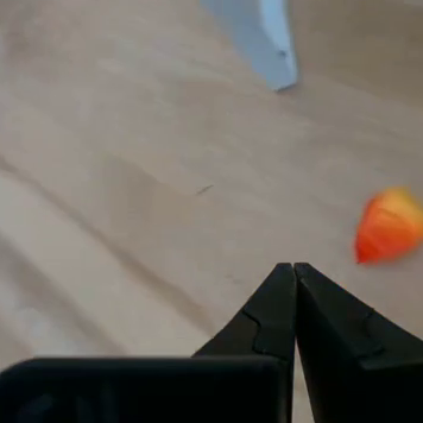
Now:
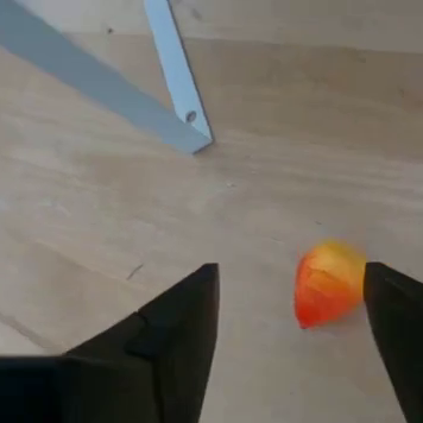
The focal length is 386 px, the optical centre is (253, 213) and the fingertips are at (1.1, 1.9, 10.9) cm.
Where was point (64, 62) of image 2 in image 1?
out of view
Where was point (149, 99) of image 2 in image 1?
[256, 27]
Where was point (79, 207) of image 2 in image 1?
[158, 124]
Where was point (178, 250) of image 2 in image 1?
[249, 177]
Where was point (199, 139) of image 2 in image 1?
[286, 77]
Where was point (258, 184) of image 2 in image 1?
[336, 129]
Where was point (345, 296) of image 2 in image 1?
[406, 238]
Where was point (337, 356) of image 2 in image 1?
[385, 291]
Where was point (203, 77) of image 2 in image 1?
[297, 19]
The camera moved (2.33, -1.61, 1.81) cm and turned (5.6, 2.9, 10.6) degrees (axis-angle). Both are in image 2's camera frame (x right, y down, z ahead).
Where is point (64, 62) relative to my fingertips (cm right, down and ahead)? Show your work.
Match in image 1: out of view, so can't triangulate
Depth by eye ≈ 11.9 cm
Right of the camera = (x - centre x) · depth / focal length = (64 - 253) · 11.9 / 386 = -5.8 cm
Down from the camera = (y - centre y) · depth / focal length = (62 - 213) · 11.9 / 386 = -4.7 cm
Offset = (right, down, depth) - fingertips = (-5.8, -4.7, 11.9) - (1.1, 1.9, 10.9) = (-6.9, -6.6, 1.0) cm
Between the fingers? no
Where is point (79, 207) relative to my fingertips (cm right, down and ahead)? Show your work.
Match in image 1: (158, 124)
Lens distortion: small
Without the rotation = (158, 124) rotated by (-5.6, -2.9, -10.6) degrees = (127, 182)
Disparity in x = 127 - 79 = 48 px
Pixels from centre = 127 - 253 = -126 px
Depth = (focal length · move right - pixels from centre · move ahead) / disparity = (386 · 2.33 - (-126) · 1.81) / 48 = (899.38 - (-228.06)) / 48 = 1127.44 / 48 = 23.5 cm
Right of the camera = (x - centre x) · depth / focal length = (79 - 253) · 23.5 / 386 = -10.6 cm
Down from the camera = (y - centre y) · depth / focal length = (207 - 213) · 23.5 / 386 = -0.4 cm
Offset = (right, down, depth) - fingertips = (-10.6, -0.4, 23.5) - (1.1, 1.9, 10.9) = (-11.7, -2.3, 12.6) cm
Between the fingers? no
